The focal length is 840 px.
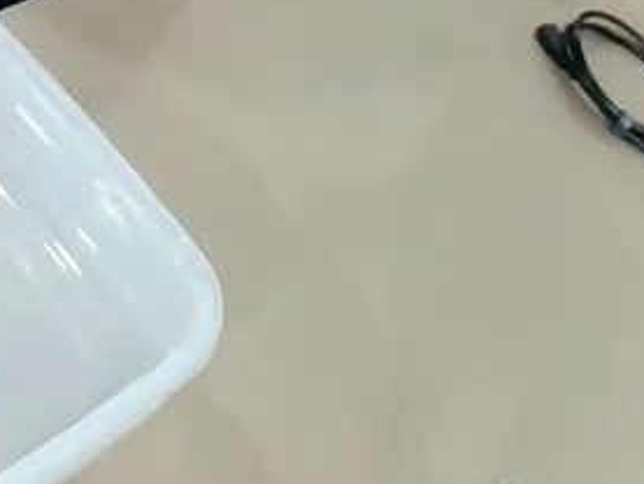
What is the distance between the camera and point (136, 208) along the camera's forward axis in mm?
413

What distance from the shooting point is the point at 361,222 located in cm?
58.5

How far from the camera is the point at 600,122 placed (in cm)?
70.5

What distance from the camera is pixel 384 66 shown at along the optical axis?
2.216ft

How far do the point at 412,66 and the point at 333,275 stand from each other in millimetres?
219

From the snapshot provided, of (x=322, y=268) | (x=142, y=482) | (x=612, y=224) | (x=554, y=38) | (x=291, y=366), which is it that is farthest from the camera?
(x=554, y=38)

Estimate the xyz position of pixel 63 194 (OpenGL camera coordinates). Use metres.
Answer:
(-0.155, 0.030, -0.493)

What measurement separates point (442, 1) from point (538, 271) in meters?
0.278

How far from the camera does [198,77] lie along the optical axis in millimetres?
623

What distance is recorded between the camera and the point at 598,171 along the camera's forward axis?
2.204ft

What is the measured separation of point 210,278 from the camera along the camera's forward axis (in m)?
0.398

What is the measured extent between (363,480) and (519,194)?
264 millimetres

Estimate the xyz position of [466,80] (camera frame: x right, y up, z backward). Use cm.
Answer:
(12.1, 13.5, -69.0)

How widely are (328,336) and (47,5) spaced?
0.348 metres

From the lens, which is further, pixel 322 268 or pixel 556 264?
pixel 556 264

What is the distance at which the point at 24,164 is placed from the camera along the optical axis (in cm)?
52.3

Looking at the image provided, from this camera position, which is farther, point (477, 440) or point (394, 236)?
point (394, 236)
